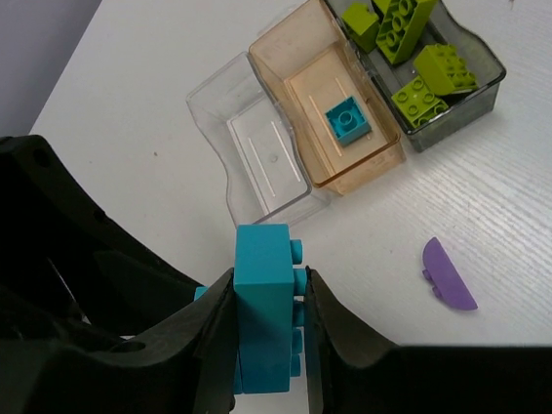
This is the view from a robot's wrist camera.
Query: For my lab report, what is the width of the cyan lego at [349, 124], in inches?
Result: 1.3 inches
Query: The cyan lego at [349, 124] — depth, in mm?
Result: 358 millimeters
